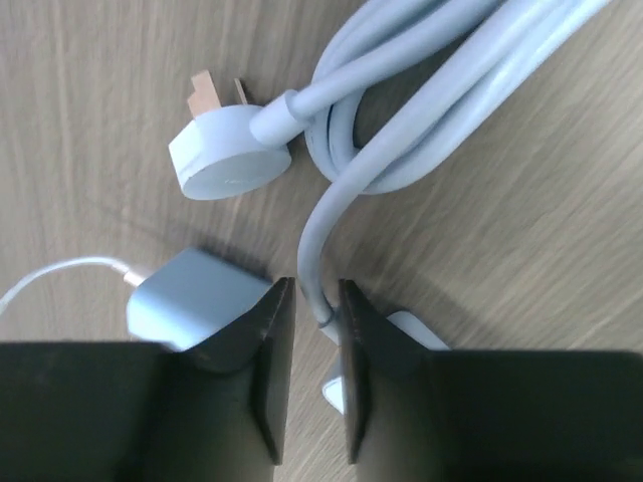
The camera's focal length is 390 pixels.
Question: What's the extra depth of pixel <67, 220> beyond pixel <324, 47>?
Answer: 0.093 metres

Question: how about pixel <298, 416>, is it farther than 0.37 metres from the camera
Write 1 for yes and 0 for no.
Answer: 0

Question: How far into the scene is pixel <389, 423>, counting from the camera?
Answer: 0.056 metres

Question: Looking at this photo, is pixel <106, 161> farther from the camera than pixel <521, 296>? Write 1 for yes and 0 for no.
Answer: 1

Question: Range to pixel <488, 208>?
Answer: 0.123 metres

